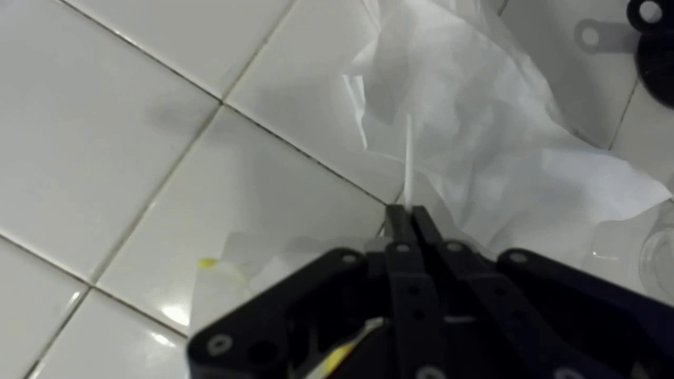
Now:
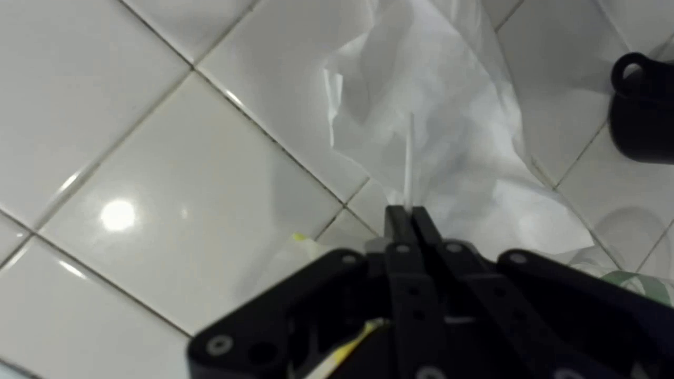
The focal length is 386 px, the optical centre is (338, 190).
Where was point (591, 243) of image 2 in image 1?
[668, 195]
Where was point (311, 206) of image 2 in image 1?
[358, 215]
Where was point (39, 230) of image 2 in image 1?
[96, 283]
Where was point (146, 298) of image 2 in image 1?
hidden
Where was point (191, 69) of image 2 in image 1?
[220, 104]
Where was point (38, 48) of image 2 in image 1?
[83, 110]
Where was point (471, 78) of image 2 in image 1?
[486, 57]
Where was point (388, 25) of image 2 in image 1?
[394, 28]
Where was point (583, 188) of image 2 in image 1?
[637, 149]
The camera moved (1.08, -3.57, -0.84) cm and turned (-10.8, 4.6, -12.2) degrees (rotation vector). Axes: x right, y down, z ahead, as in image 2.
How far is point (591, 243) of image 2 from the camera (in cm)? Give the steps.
Same point in image 1: (668, 195)
Lens distortion: small
Corrected for the turn = (668, 195) rotated by (10.8, -4.6, 12.2) degrees = (617, 187)
Parallax in y = 187 - 243 = -56 px
Pixels from centre = 187 - 190 = -3 px
Depth = (focal length × move down - pixels from centre × move ahead) / parallax = (386 × (-3.57) - (-3) × (-0.84)) / (-56) = (-1378.02 - 2.52) / (-56) = -1380.54 / (-56) = 24.7 cm
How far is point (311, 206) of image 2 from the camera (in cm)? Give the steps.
Same point in image 1: (358, 215)
Lens distortion: small
Corrected for the turn = (358, 215) rotated by (10.8, -4.6, 12.2) degrees = (329, 143)
Parallax in y = 143 - 206 = -63 px
Pixels from centre = 143 - 190 = -47 px
Depth = (focal length × move down - pixels from centre × move ahead) / parallax = (386 × (-3.57) - (-47) × (-0.84)) / (-63) = (-1378.02 - 39.48) / (-63) = -1417.5 / (-63) = 22.5 cm
